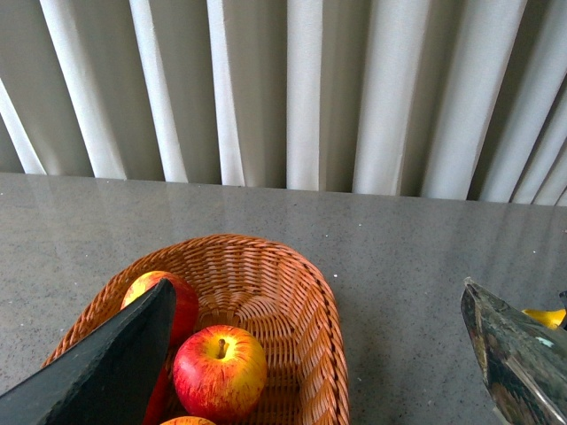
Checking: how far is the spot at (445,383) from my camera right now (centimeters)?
It's roughly 34 cm from the lens.
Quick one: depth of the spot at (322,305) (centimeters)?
Close to 33 cm.
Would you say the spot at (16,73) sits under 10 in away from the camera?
No
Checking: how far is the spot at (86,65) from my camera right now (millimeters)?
Roughly 586 mm from the viewpoint.
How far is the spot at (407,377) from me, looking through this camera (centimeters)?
35 cm.
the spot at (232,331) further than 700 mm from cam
No
